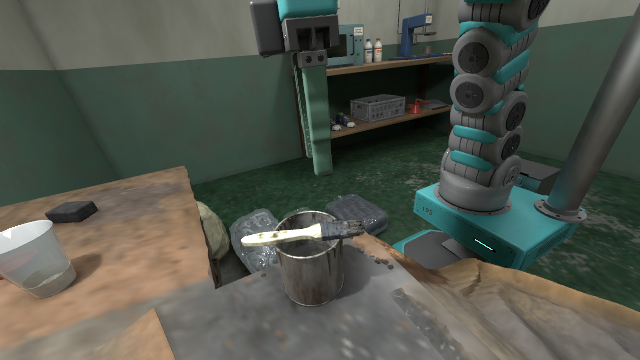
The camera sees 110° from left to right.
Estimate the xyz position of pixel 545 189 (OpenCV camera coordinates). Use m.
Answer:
(0.648, 0.027, 0.648)

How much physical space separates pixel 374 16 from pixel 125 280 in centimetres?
247.8

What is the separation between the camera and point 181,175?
0.715 meters

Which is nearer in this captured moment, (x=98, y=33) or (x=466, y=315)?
(x=466, y=315)

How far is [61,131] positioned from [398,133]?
2748 millimetres

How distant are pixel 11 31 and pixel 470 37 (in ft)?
6.262

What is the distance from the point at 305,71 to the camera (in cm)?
17.7

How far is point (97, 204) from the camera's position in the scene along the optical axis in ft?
1.949

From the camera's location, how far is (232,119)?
185.0cm

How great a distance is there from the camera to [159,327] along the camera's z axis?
288 mm

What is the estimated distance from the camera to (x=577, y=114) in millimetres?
1604

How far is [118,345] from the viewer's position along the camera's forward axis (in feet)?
0.895

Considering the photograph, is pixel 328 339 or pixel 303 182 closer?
pixel 328 339

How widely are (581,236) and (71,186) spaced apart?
2527 millimetres

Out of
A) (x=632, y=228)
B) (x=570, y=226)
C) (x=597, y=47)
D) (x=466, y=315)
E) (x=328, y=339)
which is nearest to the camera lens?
(x=328, y=339)

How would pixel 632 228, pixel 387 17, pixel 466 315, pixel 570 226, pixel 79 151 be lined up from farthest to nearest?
1. pixel 387 17
2. pixel 79 151
3. pixel 632 228
4. pixel 570 226
5. pixel 466 315

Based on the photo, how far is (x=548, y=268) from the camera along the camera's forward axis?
0.942m

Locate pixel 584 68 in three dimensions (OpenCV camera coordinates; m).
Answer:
(1.778, -0.750, 1.517)

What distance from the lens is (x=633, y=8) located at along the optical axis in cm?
129.3

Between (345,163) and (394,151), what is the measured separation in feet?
1.745

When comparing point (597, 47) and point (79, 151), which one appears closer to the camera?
point (79, 151)

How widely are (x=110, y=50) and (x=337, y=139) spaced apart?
5.948 feet

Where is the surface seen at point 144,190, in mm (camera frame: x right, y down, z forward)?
(-501, 30, 644)
